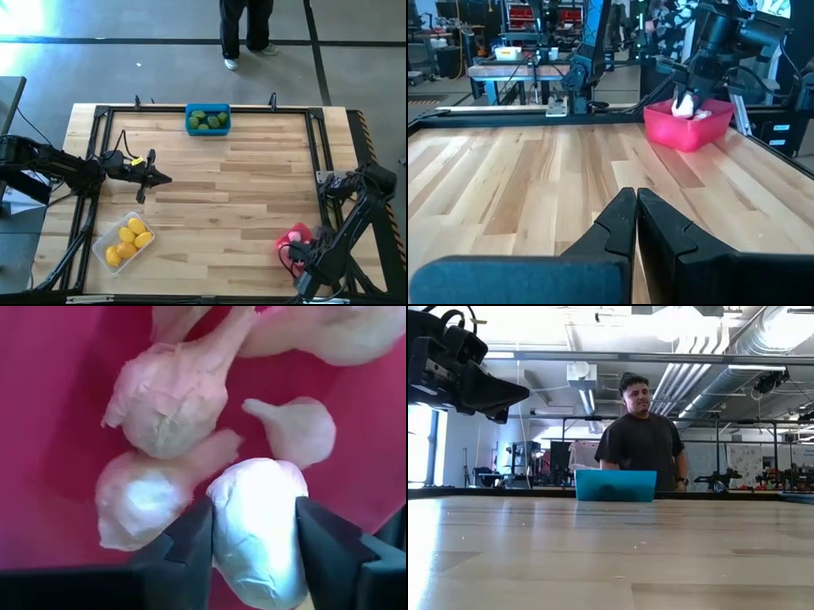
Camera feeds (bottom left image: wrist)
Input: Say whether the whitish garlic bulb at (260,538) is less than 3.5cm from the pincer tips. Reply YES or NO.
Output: YES
